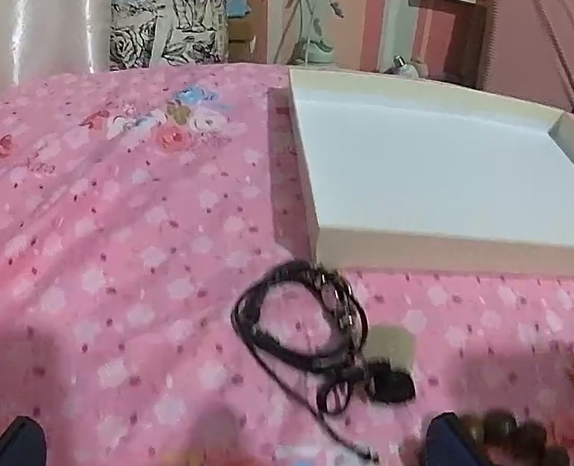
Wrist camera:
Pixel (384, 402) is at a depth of 21.5 centimetres.
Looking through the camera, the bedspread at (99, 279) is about 25.6 centimetres away.
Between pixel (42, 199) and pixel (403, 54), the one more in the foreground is pixel (42, 199).
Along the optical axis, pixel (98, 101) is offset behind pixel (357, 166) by 5.7 centimetres.
